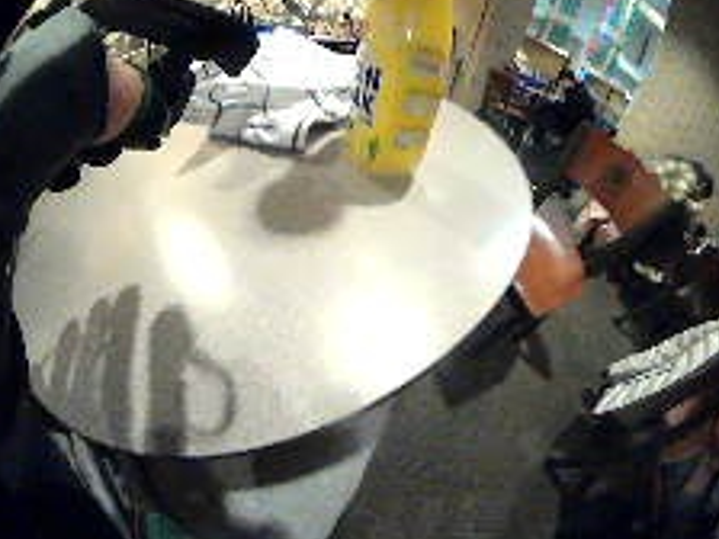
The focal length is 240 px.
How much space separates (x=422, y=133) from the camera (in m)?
0.168

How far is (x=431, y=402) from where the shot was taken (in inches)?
29.40

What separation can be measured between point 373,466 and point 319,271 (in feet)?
2.521

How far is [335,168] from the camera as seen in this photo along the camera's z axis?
0.635 feet

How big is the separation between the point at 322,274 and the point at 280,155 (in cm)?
13.0

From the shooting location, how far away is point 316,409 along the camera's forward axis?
0.087 metres

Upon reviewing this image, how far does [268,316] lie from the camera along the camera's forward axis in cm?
11.0

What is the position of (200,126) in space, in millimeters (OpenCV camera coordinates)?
(-181, -157, 217)

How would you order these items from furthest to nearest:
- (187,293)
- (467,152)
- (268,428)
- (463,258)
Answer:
(467,152) > (463,258) > (187,293) > (268,428)

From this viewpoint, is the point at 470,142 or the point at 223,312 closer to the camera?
the point at 223,312

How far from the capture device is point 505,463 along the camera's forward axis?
0.622 m

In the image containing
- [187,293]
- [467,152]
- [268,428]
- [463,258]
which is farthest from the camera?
[467,152]

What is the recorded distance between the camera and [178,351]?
90mm

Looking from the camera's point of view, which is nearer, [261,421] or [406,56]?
[261,421]

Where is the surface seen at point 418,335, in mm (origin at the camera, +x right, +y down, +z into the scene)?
(29, 33, 116)

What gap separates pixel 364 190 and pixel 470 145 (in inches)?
7.38

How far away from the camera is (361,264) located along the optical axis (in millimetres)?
141

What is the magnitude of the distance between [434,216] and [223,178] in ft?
0.555

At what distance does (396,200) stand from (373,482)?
0.802m

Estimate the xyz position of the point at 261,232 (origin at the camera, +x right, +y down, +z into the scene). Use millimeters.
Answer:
(-61, -23, 144)

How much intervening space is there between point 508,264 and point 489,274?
0.079 feet

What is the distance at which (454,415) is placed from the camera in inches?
28.55

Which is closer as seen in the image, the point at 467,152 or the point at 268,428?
the point at 268,428
